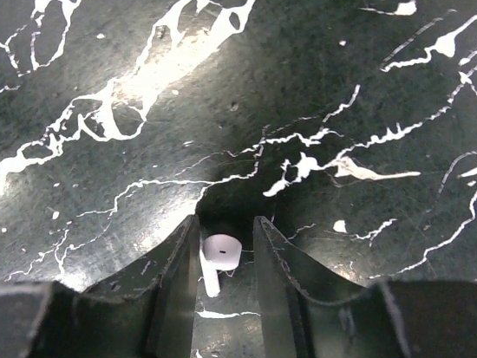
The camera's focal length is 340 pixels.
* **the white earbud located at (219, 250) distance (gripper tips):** 1.2 cm.
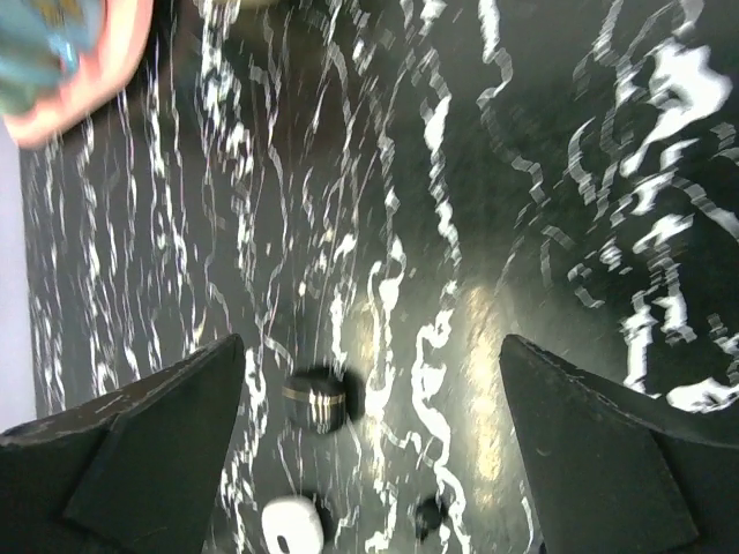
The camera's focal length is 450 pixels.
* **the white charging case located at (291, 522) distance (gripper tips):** 25.6 cm.
